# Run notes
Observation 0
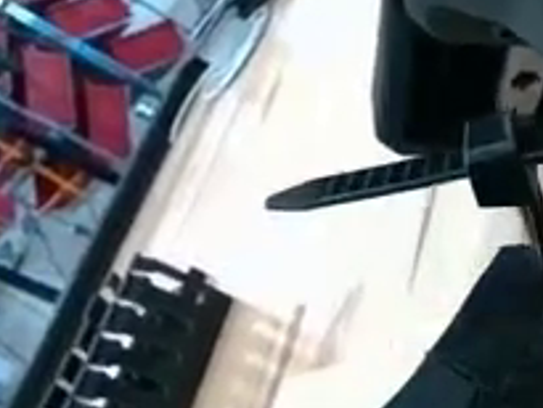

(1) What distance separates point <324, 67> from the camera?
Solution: 0.469 metres
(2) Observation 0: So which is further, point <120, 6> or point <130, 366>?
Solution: point <120, 6>
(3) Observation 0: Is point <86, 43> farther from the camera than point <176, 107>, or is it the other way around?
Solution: point <86, 43>
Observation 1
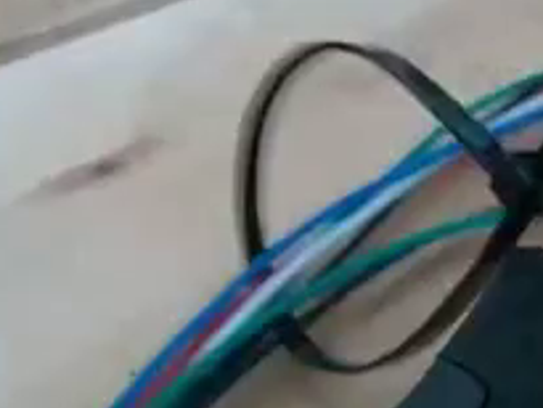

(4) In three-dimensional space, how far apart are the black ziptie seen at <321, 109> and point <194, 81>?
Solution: 0.035 metres
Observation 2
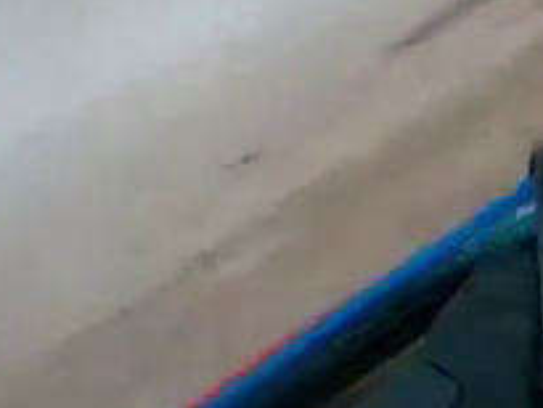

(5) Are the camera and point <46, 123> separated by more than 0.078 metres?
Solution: yes
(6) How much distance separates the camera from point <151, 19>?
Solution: 0.190 metres
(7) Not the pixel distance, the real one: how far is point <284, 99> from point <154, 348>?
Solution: 0.055 metres
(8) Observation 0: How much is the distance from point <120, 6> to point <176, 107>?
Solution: 3.591 metres
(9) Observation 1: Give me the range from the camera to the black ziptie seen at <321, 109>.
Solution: 0.217 metres
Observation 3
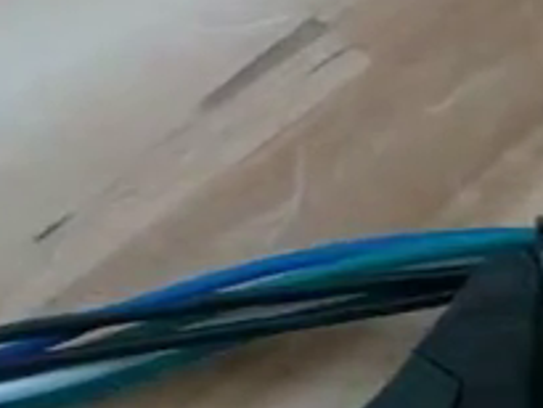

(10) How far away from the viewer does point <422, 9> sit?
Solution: 0.160 metres
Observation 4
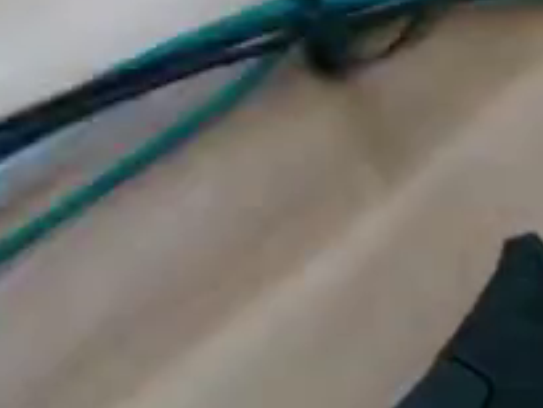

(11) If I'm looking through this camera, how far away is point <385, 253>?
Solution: 0.135 metres
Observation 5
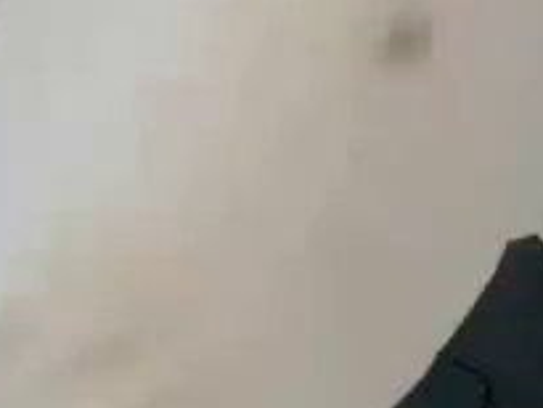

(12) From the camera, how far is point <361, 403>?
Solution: 0.185 metres
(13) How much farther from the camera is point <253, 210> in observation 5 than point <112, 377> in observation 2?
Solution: 0.059 metres
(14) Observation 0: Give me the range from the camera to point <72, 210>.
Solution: 3.755 metres
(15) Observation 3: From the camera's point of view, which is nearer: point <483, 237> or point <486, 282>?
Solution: point <486, 282>
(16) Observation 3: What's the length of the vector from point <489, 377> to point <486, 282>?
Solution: 0.023 metres
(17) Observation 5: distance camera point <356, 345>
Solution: 0.187 metres
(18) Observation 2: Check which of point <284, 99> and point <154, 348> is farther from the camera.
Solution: point <284, 99>
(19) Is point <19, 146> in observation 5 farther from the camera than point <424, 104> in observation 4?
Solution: yes
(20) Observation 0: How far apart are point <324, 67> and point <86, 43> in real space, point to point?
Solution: 3.789 metres
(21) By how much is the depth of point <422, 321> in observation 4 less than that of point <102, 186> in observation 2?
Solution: 0.037 metres
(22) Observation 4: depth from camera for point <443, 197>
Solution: 0.139 metres
